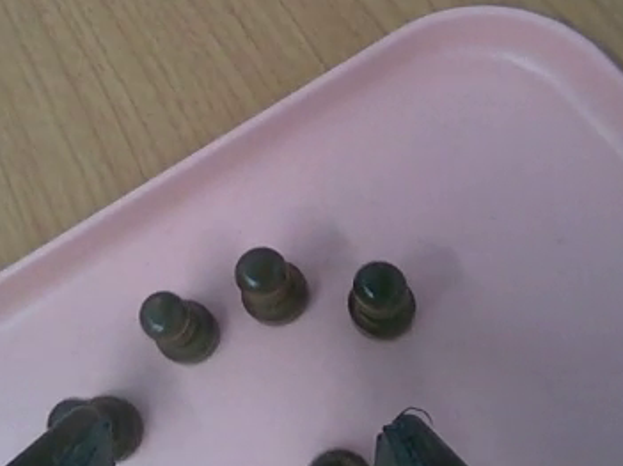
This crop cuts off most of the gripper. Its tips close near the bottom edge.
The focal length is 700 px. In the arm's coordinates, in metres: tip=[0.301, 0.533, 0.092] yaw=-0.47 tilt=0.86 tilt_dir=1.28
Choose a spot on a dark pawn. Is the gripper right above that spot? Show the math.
Dark pawn: at (274, 289)
Going straight down, the gripper lands at: (298, 462)
Error right in the image ≈ -0.004 m
Error up in the image ≈ 0.035 m
Image right, in the arm's axes = (cos(yaw), sin(yaw)) = (cos(-0.47), sin(-0.47)) = (0.892, -0.453)
Image up, in the arm's axes = (-sin(yaw), cos(yaw)) = (0.453, 0.892)
Move = error right · image right + error up · image up = -0.004 · (0.892, -0.453) + 0.035 · (0.453, 0.892) = (0.012, 0.033) m
Goal = tip + move = (0.301, 0.533) + (0.012, 0.033) = (0.313, 0.566) m
Length of the move = √(0.012² + 0.033²) = 0.035 m
Lined up (within 0.02 m)? 0.035 ≥ 0.02, so no
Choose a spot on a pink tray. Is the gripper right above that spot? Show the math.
Pink tray: at (606, 346)
Going straight down, the gripper lands at: (298, 462)
Error right in the image ≈ 0.066 m
Error up in the image ≈ 0.025 m
Image right, in the arm's axes = (cos(yaw), sin(yaw)) = (cos(-0.47), sin(-0.47)) = (0.892, -0.453)
Image up, in the arm's axes = (-sin(yaw), cos(yaw)) = (0.453, 0.892)
Move = error right · image right + error up · image up = 0.066 · (0.892, -0.453) + 0.025 · (0.453, 0.892) = (0.070, -0.008) m
Goal = tip + move = (0.301, 0.533) + (0.070, -0.008) = (0.371, 0.525) m
Length of the move = √(0.070² + (-0.008)²) = 0.070 m
Lined up (within 0.02 m)? 0.070 ≥ 0.02, so no
